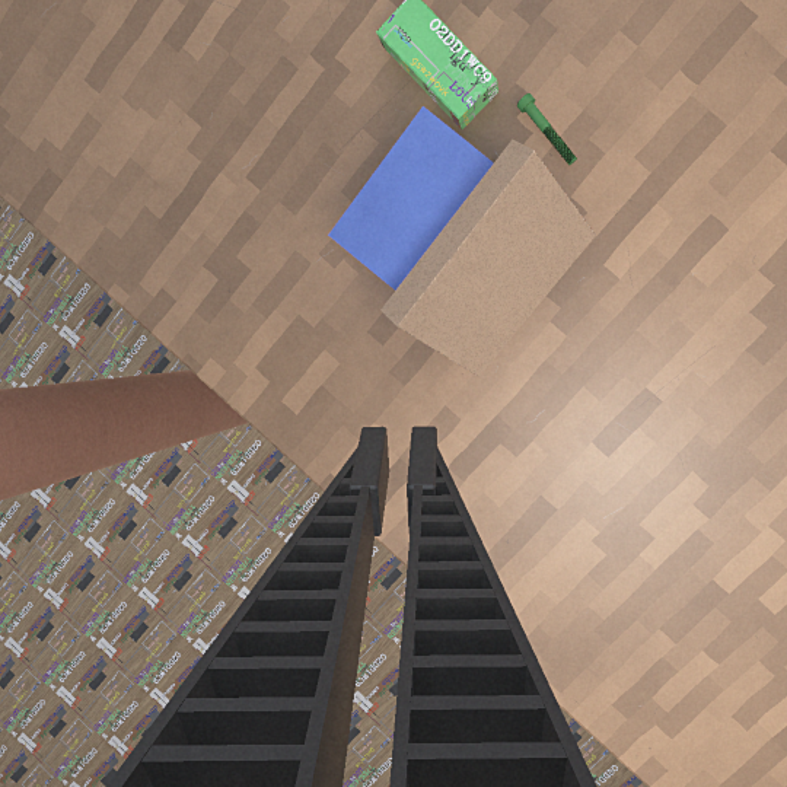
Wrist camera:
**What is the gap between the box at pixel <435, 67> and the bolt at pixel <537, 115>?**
1.3 cm

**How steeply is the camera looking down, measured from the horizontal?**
76 deg

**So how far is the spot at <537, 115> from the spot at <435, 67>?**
5.9 cm

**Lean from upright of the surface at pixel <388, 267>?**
90 deg

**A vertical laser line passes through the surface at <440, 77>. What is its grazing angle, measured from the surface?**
90 deg

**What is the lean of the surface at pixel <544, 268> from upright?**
36 deg

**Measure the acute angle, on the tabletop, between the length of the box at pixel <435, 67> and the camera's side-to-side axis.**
46 deg

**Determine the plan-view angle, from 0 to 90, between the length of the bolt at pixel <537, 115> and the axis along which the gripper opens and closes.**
51 deg

